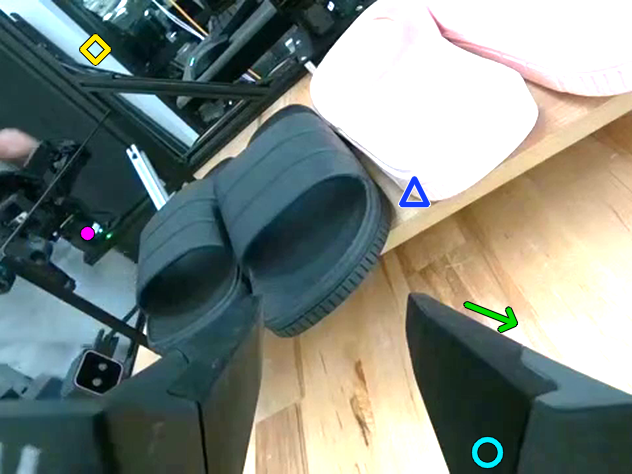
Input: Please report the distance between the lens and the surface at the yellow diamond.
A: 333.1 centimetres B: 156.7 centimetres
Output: A
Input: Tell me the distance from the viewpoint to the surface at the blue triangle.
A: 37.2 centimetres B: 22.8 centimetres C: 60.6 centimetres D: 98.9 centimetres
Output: B
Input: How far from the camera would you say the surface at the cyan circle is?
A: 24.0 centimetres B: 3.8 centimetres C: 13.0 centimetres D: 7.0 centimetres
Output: D
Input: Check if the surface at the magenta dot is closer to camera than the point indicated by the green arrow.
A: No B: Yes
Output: A
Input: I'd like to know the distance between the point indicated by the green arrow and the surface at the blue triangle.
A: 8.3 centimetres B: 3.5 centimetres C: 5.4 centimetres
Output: A
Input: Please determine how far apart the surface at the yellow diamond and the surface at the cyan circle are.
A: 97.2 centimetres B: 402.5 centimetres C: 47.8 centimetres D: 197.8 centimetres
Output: B
